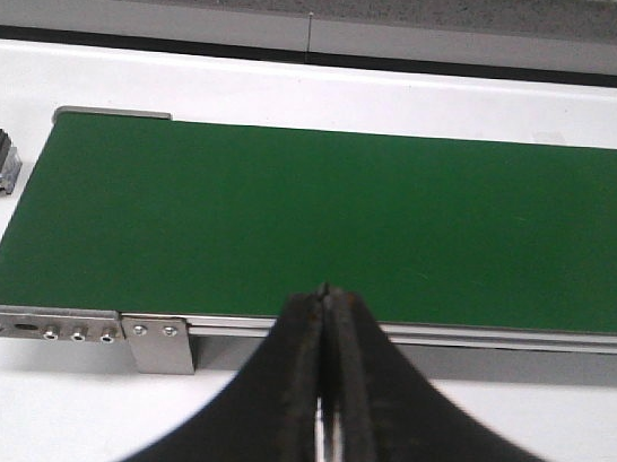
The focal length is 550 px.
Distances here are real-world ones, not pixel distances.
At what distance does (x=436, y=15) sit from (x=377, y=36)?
0.189 ft

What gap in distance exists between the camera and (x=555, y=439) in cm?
34.0

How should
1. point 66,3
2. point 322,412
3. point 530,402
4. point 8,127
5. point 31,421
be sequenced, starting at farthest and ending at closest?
point 66,3, point 8,127, point 530,402, point 31,421, point 322,412

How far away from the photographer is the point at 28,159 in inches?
17.37

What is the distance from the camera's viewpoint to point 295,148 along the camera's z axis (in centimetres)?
37.5

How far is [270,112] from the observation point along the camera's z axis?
49.5 cm

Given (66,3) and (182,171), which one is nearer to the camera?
(182,171)

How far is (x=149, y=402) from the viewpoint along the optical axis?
1.106 ft

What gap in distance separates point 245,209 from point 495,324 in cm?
16.0

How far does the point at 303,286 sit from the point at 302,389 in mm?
232

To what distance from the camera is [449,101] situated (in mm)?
523

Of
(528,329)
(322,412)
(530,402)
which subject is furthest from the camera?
(530,402)

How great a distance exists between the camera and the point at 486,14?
487 mm

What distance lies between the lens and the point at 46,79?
0.498 meters

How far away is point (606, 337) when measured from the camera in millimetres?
308

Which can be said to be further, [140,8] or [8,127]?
[140,8]

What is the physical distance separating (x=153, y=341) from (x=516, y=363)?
231 millimetres

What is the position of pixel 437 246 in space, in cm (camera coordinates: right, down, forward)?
(7.8, 1.0, 33.4)

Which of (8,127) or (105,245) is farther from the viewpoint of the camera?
(8,127)

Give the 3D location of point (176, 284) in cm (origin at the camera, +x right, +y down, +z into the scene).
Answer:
(-7.2, 2.9, 30.7)

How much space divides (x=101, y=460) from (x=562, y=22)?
497mm

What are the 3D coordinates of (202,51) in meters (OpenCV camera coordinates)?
(-0.104, -0.177, 0.542)
